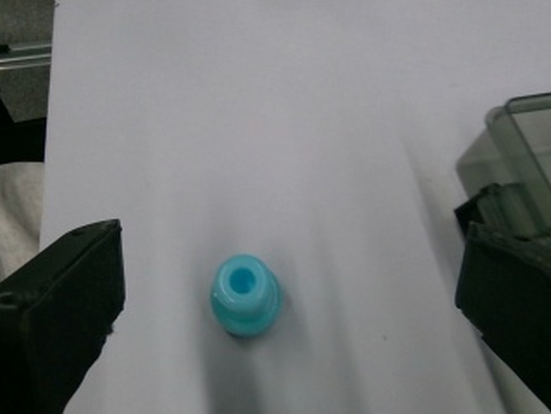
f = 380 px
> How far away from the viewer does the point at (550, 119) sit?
About 0.154 metres
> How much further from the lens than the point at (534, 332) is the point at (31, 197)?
About 0.204 metres
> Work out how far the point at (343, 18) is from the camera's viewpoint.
About 0.214 metres
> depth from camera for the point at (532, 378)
About 0.073 metres
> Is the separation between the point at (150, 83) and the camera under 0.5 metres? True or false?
True
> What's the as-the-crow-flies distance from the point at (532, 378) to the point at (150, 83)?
About 0.190 metres
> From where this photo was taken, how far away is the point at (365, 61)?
About 0.201 metres
